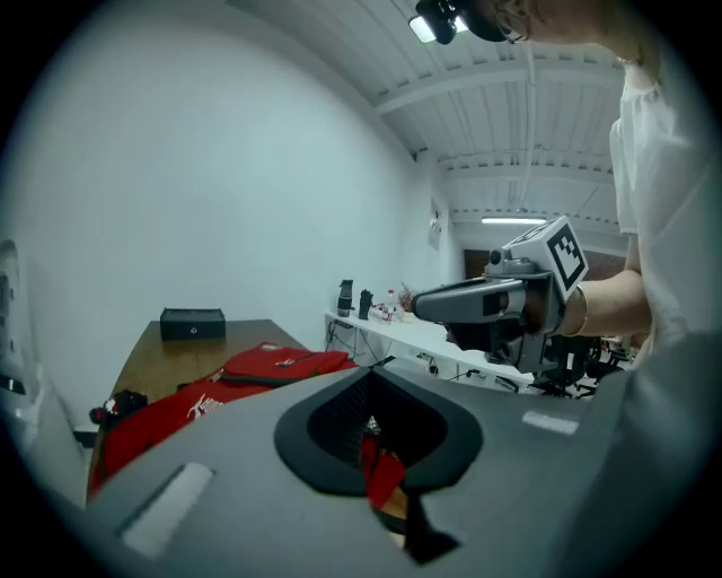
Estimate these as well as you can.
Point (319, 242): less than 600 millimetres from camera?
nope
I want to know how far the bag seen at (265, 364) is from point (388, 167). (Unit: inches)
73
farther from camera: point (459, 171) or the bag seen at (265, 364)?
point (459, 171)
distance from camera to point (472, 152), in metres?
1.62
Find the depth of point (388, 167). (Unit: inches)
58
